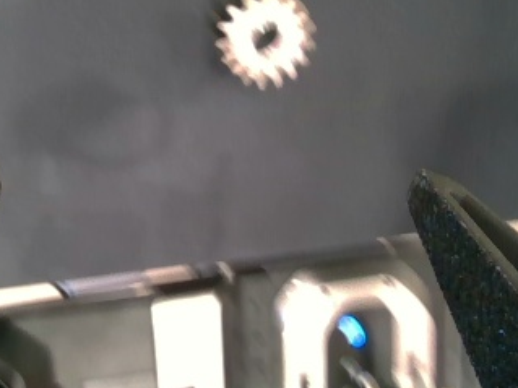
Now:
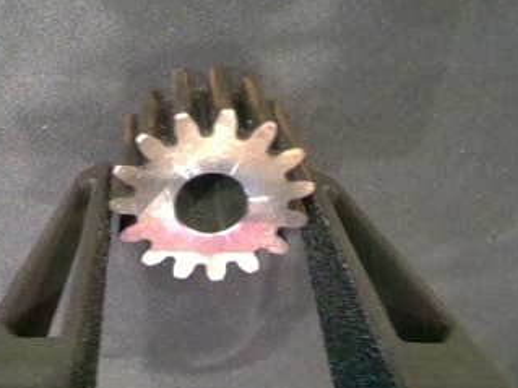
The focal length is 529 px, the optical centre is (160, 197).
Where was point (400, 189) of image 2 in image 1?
[368, 30]
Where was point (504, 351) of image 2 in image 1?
[427, 128]
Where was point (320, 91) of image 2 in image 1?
out of view
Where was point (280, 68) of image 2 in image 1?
out of view
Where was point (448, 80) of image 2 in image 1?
out of view
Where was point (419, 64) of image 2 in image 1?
out of view
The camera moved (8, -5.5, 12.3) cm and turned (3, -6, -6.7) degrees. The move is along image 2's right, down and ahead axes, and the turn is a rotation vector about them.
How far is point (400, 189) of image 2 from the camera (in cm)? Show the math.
Match in image 1: (368, 30)
Lens distortion: small
Without the rotation = (368, 30) rotated by (-3, 6, 6.7) degrees = (449, 82)
Disparity in y = 82 - 189 = -107 px
Pixels from centre = 82 - 197 = -115 px
Depth = (focal length * move down - pixels from centre * move ahead) / disparity = (529 * (-5.5) - (-115) * 12.3) / (-107) = (-2909.5 - (-1414.5)) / (-107) = -1495 / (-107) = 14.0 cm
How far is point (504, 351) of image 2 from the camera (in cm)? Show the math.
Match in image 1: (427, 128)
Lens distortion: small
Without the rotation = (427, 128) rotated by (-3, 6, 6.7) degrees = (504, 189)
Disparity in y = 189 - 351 = -162 px
Pixels from centre = 189 - 197 = -8 px
Depth = (focal length * move down - pixels from centre * move ahead) / disparity = (529 * (-5.5) - (-8) * 12.3) / (-162) = (-2909.5 - (-98.4)) / (-162) = -2811.1 / (-162) = 17.4 cm
